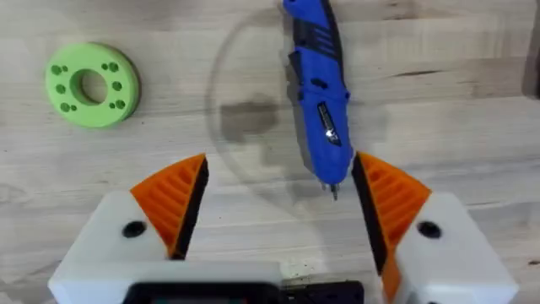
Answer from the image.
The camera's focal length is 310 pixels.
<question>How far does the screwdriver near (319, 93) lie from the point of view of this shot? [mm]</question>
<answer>about 313 mm</answer>
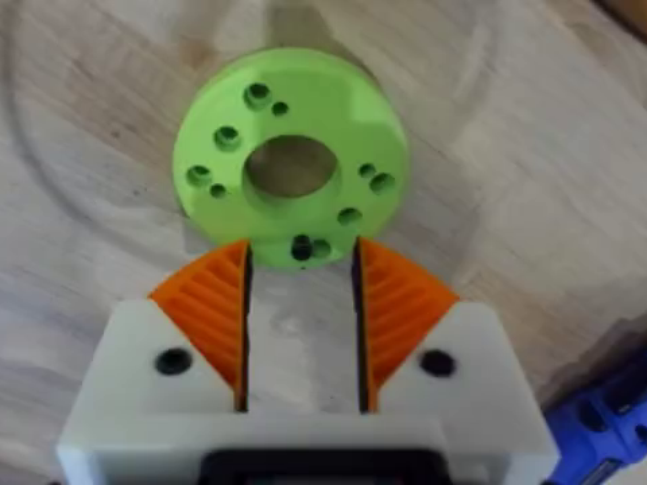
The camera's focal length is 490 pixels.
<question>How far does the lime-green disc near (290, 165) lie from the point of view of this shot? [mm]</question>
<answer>about 201 mm</answer>
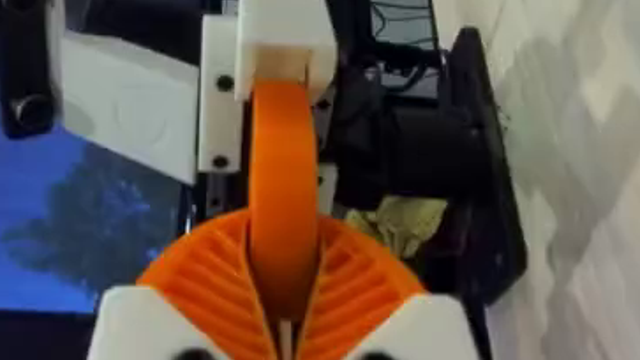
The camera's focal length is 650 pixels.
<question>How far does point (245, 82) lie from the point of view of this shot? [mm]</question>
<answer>about 219 mm</answer>
